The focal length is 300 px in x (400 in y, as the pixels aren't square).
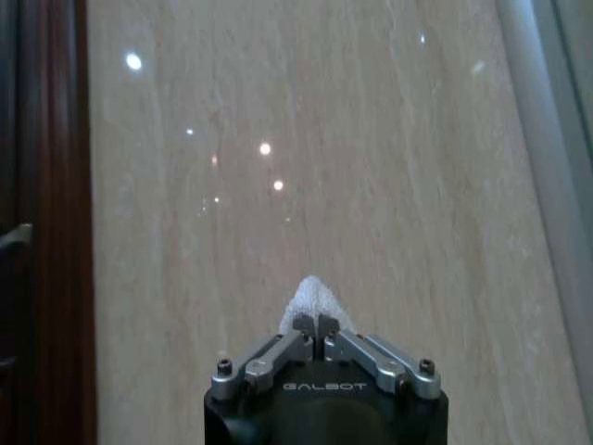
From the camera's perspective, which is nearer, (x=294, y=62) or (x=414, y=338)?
(x=414, y=338)

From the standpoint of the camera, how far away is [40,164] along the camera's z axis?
12.16 inches

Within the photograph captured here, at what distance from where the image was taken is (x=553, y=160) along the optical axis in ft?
1.042

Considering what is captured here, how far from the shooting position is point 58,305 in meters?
0.299

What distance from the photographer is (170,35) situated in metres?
0.350

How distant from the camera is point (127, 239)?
1.070 ft

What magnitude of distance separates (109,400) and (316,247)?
0.814ft

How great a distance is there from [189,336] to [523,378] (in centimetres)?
35.2

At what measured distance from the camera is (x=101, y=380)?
0.309 meters

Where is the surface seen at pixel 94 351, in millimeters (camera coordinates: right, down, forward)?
(-216, 99, 309)

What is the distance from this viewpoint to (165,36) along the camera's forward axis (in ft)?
1.149

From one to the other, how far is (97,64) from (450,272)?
44.1 centimetres

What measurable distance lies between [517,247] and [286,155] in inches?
10.46

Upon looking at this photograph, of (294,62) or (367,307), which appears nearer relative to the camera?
(367,307)

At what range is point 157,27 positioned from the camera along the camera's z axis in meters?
0.352

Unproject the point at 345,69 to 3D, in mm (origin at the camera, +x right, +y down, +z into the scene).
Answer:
(52, -139, 350)

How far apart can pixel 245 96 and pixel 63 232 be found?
0.726ft

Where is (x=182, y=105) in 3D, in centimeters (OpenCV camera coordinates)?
(-13.7, -10.5, 34.2)

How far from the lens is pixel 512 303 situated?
0.318 metres

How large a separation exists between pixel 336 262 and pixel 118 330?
0.241m
